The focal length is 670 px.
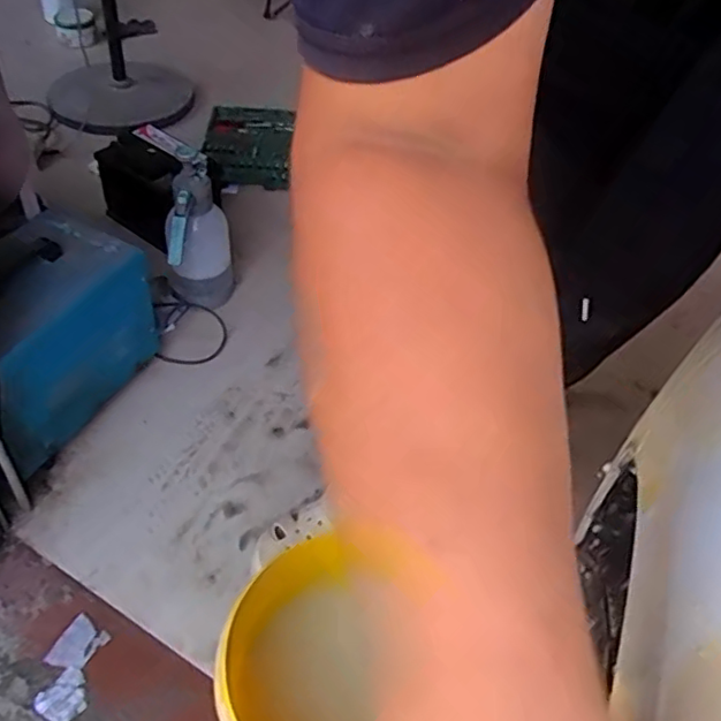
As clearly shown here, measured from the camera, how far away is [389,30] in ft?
0.657

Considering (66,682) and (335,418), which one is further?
(66,682)

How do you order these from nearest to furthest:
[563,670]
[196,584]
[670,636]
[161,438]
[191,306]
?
[563,670] → [670,636] → [196,584] → [161,438] → [191,306]

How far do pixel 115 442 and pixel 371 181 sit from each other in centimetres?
98.4

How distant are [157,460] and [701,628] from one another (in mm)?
970

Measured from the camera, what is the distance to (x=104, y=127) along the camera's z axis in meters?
1.622

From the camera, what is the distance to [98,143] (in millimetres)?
1621

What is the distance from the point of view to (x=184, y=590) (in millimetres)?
973

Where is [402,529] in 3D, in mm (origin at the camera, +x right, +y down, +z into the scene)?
(11, 46, 191)

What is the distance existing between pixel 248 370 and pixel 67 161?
0.724m

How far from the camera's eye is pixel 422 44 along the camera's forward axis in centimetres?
20.3

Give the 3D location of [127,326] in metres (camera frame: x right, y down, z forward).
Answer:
(-0.387, -0.058, 1.097)

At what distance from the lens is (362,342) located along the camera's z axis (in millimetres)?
213

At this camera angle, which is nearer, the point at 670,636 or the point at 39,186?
the point at 670,636

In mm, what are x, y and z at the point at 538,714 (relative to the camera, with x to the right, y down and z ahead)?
(40, 79, 160)

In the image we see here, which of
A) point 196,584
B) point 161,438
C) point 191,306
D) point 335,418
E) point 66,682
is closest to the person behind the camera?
point 335,418

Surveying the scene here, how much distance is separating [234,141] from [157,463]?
0.962 metres

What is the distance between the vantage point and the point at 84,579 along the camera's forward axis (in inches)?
37.92

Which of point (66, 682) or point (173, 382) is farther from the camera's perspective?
point (173, 382)

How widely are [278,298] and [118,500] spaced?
0.504 m

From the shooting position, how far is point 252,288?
1.368 meters

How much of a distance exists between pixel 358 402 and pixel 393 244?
0.053 metres

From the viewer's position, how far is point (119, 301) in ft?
3.417
